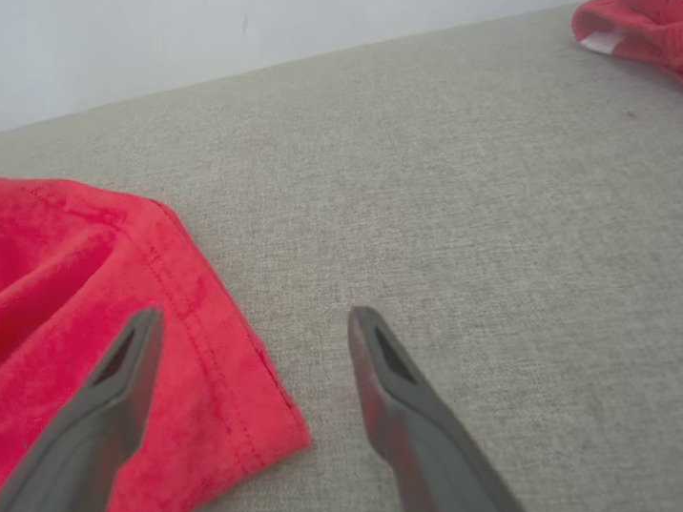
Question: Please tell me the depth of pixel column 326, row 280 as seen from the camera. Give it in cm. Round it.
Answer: 17 centimetres

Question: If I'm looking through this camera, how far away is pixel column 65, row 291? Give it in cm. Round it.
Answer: 16 centimetres

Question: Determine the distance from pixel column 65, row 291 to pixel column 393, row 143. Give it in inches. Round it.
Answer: 6 inches

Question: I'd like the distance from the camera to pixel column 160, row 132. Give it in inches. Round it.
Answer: 11 inches

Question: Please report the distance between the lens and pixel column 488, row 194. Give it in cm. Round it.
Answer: 19 centimetres

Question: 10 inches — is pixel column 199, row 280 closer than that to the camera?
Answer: yep

